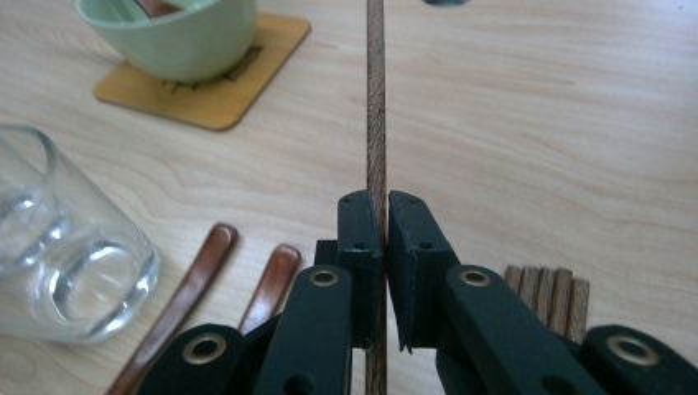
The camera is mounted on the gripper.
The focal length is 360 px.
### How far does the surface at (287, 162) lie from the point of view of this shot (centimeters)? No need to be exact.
I'd say 23 cm.

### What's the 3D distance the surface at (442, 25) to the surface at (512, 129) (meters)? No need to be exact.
Looks like 0.12 m.

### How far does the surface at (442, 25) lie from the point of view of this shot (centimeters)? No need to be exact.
Estimated at 29 cm.

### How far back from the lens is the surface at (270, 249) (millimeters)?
It's roughly 197 mm from the lens.

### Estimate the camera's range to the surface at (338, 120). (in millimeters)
Roughly 245 mm.

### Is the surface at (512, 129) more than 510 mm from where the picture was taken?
No.

